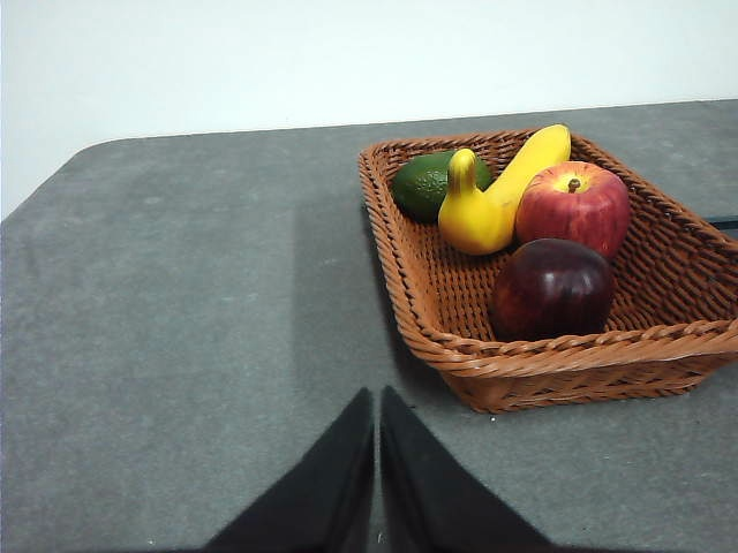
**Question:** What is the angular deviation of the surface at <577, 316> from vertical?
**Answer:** Approximately 13 degrees.

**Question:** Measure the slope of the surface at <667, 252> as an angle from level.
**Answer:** Approximately 66 degrees.

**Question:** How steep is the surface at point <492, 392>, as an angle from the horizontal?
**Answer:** Approximately 69 degrees.

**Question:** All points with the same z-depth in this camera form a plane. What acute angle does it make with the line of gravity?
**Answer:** Approximately 33 degrees.

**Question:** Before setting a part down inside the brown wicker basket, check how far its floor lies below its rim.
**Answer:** Approximately 54 mm.

